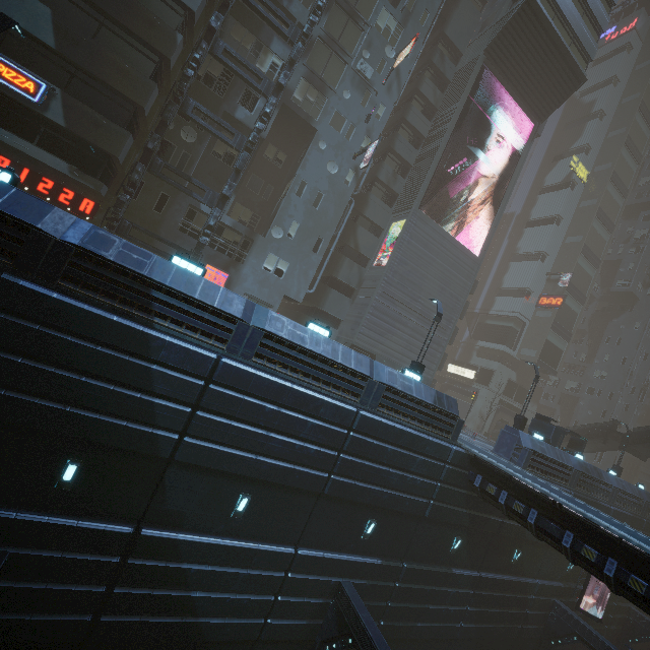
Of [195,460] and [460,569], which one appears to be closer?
[195,460]

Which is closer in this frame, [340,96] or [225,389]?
[225,389]

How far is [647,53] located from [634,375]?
49.7m

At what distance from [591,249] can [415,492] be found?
51197 millimetres

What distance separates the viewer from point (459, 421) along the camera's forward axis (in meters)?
16.4

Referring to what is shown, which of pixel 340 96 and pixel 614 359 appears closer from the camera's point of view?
pixel 340 96

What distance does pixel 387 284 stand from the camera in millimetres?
26422

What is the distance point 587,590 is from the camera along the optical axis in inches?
918

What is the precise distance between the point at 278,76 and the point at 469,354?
44244 mm

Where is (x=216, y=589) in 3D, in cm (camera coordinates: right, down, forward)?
(-388, 950, 1166)

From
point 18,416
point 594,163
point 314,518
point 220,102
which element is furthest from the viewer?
point 594,163

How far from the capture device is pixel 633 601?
10.8 metres

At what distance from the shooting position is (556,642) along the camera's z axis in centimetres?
2075

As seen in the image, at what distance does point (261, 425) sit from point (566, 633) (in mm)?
25092

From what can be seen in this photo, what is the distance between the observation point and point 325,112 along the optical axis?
24.1 metres

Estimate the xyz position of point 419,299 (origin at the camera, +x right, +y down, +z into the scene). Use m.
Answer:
(8.18, -2.23, 27.98)

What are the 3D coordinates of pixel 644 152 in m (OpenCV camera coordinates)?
(49.05, -26.43, 49.91)

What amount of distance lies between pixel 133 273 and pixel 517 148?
4039 cm

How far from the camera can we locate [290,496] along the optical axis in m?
12.7

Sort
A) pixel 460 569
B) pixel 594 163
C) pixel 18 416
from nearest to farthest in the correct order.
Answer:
pixel 18 416, pixel 460 569, pixel 594 163

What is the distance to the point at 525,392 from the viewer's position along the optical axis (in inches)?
1945

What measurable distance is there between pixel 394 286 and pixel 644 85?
186 feet

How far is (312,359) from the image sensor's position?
12680 millimetres
